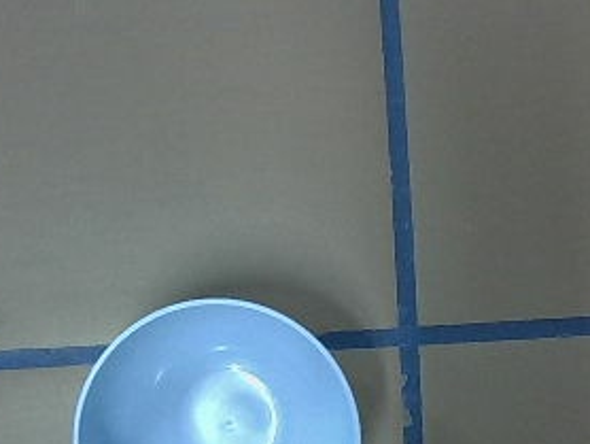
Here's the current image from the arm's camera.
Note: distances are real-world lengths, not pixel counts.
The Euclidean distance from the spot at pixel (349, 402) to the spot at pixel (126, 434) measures 4.4 inches.
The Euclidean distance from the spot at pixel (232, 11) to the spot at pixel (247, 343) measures 6.5 inches.
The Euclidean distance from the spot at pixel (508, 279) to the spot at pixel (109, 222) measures 8.1 inches.
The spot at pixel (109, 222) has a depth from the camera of 20.3 inches.
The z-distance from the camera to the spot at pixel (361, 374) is 20.0 inches.
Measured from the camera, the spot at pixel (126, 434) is 19.2 inches away.
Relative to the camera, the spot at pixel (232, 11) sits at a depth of 20.0 inches.
